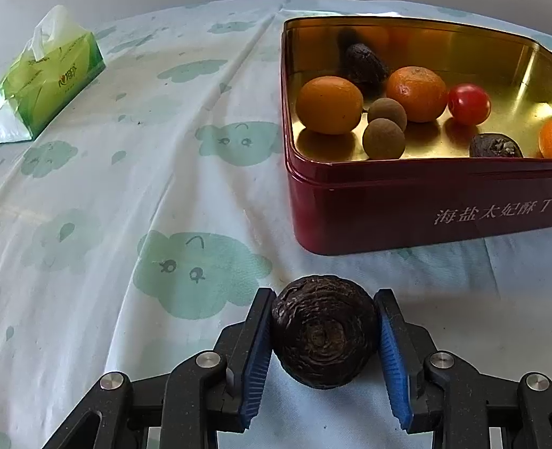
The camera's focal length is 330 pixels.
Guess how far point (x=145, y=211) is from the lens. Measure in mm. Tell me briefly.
About 170 mm.

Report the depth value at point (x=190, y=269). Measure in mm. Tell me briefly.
The depth is 146 mm.

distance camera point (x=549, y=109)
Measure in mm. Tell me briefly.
About 201 mm from the camera.

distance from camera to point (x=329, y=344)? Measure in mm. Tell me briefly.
About 99 mm.

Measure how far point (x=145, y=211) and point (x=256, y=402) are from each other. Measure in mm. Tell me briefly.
About 124 mm.

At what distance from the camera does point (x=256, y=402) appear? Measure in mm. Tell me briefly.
The depth is 81 mm.

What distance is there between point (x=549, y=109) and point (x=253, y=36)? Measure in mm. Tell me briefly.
311 mm

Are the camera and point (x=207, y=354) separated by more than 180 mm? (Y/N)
N.

